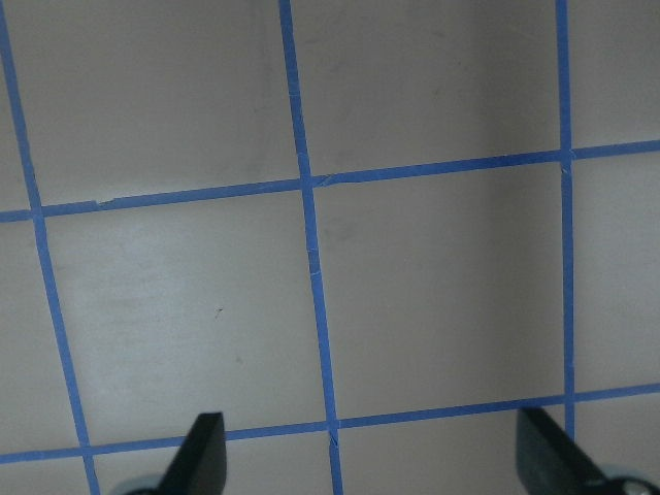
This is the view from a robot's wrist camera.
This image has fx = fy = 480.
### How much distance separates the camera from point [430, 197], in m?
approx. 0.438 m

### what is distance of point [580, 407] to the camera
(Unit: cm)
approx. 47.8 cm

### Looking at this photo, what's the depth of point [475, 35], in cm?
approx. 41.4 cm

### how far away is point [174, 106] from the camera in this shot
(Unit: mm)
approx. 419 mm

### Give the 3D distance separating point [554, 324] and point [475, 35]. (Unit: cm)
approx. 27.7 cm

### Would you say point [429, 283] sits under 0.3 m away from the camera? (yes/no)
no

